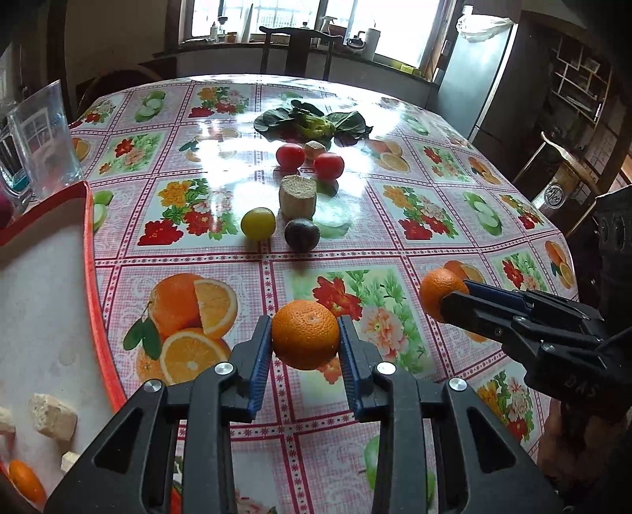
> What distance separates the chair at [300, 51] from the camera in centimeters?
99.3 cm, roughly.
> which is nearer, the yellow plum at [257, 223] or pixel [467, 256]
The yellow plum at [257, 223].
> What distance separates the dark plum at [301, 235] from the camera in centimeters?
Close to 18.2 cm.
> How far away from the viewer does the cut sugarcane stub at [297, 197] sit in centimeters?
It's roughly 19.5 cm from the lens.
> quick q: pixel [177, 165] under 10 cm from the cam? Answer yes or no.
No.
